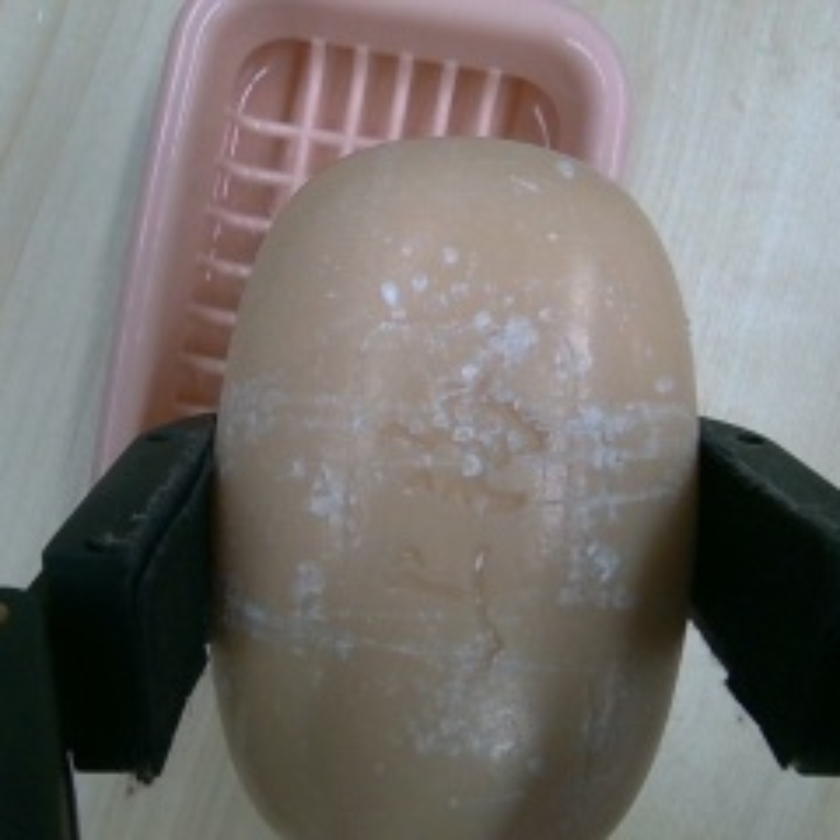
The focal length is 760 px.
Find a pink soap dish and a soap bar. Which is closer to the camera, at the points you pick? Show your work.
Pink soap dish: at (302, 78), depth ≈ 15.2 cm
Soap bar: at (456, 449), depth ≈ 7.4 cm
Comparison: 7.4 < 15.2
Closer: soap bar
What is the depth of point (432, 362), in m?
0.074
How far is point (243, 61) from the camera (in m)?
0.143
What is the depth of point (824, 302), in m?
0.167
